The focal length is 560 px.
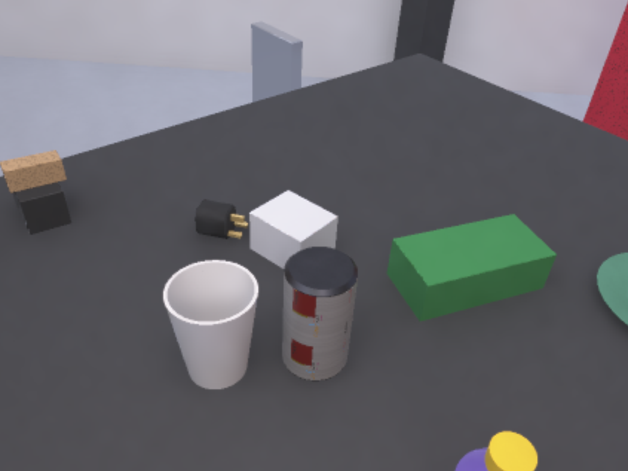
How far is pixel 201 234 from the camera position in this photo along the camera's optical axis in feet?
2.356

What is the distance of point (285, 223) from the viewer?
0.655m

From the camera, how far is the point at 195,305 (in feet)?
1.782

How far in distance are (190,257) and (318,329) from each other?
0.246 metres

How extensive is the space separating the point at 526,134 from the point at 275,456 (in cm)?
75.5

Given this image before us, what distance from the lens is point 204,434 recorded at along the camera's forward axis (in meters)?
0.502

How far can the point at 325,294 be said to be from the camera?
47.6 centimetres

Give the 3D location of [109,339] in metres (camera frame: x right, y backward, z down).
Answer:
(-0.206, -0.582, 0.105)

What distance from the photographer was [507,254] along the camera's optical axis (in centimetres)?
63.1

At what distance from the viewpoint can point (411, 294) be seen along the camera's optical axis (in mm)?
625

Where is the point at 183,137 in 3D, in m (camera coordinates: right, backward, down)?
(-0.208, -0.915, -0.157)

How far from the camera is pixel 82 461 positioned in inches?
18.85

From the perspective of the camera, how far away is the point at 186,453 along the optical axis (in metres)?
0.487

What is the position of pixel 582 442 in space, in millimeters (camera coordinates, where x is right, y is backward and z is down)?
(250, -507, 192)
